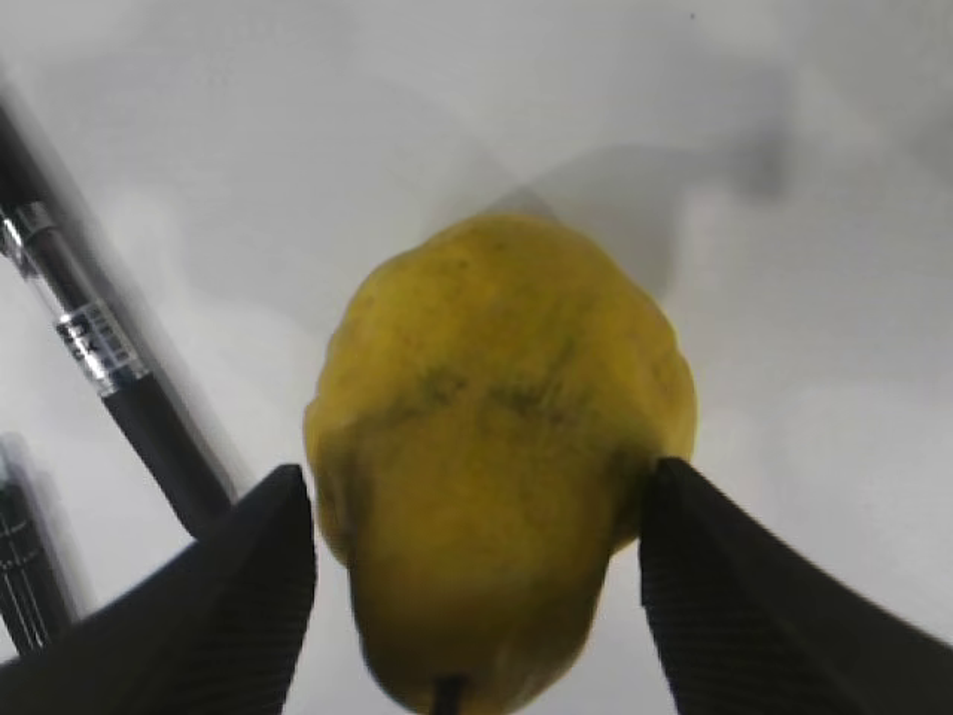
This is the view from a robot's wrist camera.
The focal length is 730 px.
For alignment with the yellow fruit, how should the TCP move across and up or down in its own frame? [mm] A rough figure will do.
The offset is 4 millimeters right and 23 millimeters up.
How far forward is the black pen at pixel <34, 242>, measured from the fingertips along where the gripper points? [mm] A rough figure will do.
Roughly 53 millimeters.
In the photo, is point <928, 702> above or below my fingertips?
Point <928, 702> appears below the fingertips in the photo.
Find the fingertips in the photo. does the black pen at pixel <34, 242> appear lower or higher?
In the photo, the black pen at pixel <34, 242> appears higher than the fingertips.
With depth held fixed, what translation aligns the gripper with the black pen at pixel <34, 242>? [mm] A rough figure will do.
The move is 92 millimeters left and 25 millimeters up.
